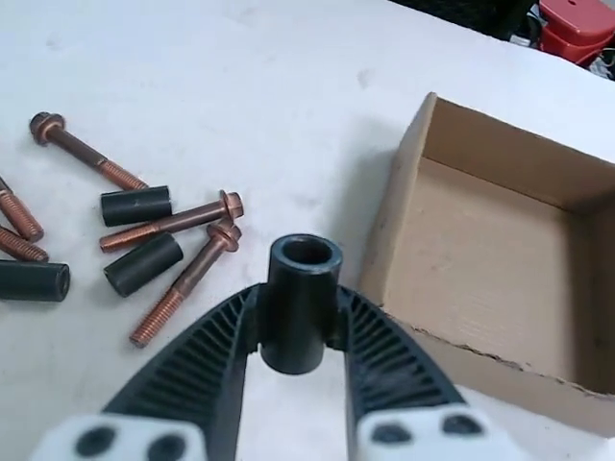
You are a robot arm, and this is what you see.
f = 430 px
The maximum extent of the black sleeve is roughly four centimetres.
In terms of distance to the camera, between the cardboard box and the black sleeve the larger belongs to the cardboard box.
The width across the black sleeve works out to two centimetres.
